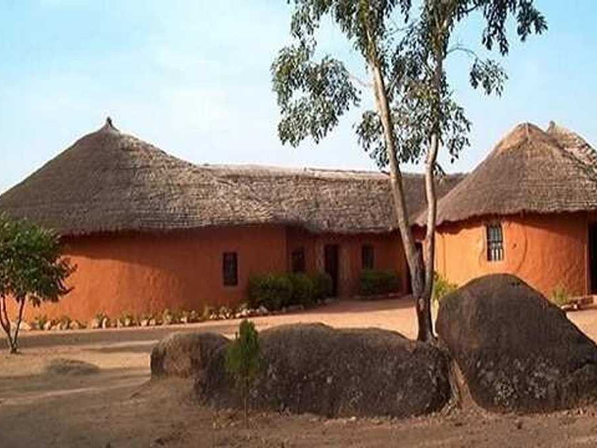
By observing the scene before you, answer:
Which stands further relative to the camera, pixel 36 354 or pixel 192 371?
pixel 36 354

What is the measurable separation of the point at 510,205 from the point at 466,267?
2.83m

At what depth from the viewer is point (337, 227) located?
1182 inches

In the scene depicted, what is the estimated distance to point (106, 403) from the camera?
1025cm

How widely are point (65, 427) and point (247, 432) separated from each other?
2.13m

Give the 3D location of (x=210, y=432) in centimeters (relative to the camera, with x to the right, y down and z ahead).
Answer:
(-91, 217, 854)

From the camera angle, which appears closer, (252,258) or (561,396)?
(561,396)

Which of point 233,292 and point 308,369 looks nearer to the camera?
point 308,369

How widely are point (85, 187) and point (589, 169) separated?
15.2 m

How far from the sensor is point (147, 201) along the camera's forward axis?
24.3 m

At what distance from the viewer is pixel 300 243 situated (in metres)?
29.6

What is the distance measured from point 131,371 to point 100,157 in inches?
551

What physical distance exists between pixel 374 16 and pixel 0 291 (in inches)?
375

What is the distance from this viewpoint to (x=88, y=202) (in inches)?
953

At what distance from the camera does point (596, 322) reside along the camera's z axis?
18.5 m

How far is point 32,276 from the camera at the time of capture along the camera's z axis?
16.3 metres

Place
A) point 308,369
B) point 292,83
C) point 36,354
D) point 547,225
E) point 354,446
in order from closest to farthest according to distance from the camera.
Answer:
point 354,446 < point 308,369 < point 292,83 < point 36,354 < point 547,225

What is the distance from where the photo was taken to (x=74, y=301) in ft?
77.1

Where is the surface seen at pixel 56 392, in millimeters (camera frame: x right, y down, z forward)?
(-3418, 2382, 11697)

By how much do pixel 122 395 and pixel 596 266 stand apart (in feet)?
55.7

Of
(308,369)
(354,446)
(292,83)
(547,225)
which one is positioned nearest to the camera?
(354,446)

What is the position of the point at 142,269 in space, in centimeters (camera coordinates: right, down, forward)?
(-450, 132, 2374)

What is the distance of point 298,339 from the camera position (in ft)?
31.2
